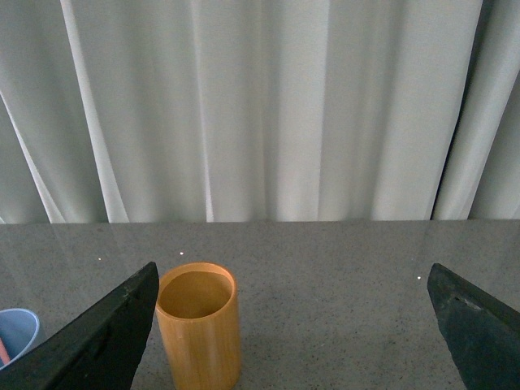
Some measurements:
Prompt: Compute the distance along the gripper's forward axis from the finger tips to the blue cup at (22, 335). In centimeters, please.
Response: 14.4 centimeters

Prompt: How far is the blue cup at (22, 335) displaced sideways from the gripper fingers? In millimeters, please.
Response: left 260 millimeters

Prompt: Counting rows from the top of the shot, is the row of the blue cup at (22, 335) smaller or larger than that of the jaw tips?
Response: larger

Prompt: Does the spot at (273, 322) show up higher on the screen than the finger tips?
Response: no

